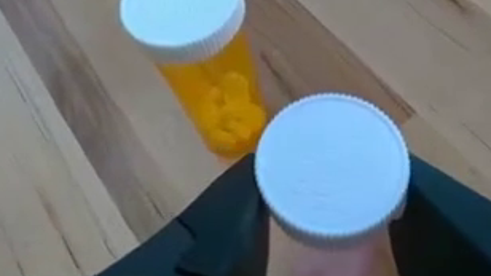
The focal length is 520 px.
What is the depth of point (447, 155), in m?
0.150
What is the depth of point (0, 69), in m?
0.183
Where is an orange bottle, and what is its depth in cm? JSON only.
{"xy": [192, 35], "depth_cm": 10.4}
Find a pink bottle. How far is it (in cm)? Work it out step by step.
Location: (333, 187)
Endpoints: (273, 218), (409, 158)
Span in pixels = √((409 - 273)² + (218 - 158)²) = 149 px
True span ≈ 2.4 cm
Distance = focal length · true span / span in pixels = 520 · 2.4 / 149 = 8.4 cm
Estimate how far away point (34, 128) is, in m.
0.169
